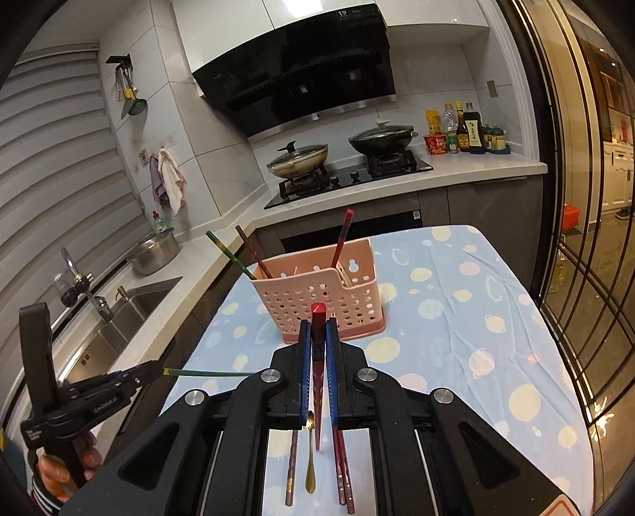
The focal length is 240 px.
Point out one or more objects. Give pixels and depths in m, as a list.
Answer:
- red chopstick (318, 318): 0.119 m
- gold spoon (310, 453): 0.248 m

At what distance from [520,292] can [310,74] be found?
120.5cm

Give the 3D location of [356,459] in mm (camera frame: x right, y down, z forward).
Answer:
(45, 230, 225)

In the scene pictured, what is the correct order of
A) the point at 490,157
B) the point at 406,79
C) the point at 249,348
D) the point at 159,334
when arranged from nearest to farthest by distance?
the point at 249,348
the point at 159,334
the point at 490,157
the point at 406,79

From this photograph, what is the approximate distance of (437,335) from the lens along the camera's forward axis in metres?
0.342

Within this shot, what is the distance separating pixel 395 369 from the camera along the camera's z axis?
321mm

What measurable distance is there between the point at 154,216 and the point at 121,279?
0.352 metres

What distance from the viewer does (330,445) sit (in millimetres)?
251

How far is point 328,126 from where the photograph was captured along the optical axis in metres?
1.252

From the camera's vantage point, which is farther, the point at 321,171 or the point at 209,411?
the point at 321,171

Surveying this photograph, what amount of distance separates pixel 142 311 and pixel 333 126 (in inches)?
53.12

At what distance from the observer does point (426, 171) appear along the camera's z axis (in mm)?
872

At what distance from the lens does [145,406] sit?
374 mm

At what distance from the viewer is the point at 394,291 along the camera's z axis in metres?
0.461

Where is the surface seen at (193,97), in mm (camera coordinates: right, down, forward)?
(-596, -808, 850)

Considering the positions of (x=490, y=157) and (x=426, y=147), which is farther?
(x=426, y=147)

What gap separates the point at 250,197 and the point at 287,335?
3.368 ft

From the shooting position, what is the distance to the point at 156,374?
19.3cm
